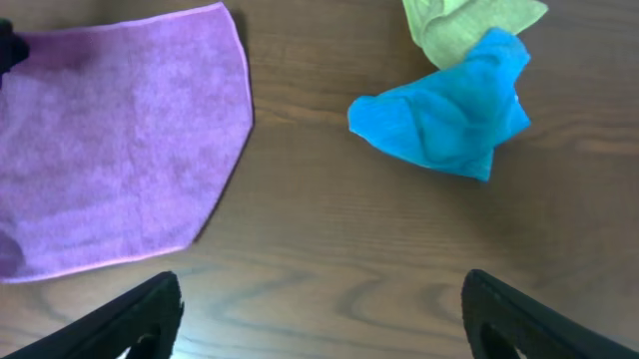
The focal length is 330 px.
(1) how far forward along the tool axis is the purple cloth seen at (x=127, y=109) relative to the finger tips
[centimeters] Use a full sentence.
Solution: The forward offset of the purple cloth seen at (x=127, y=109) from the gripper's fingertips along the gripper's axis is 32.2 centimeters.
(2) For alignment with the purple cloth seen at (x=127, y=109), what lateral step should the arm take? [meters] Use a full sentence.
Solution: The side-to-side move that centers the gripper on the purple cloth seen at (x=127, y=109) is 0.236 meters left.
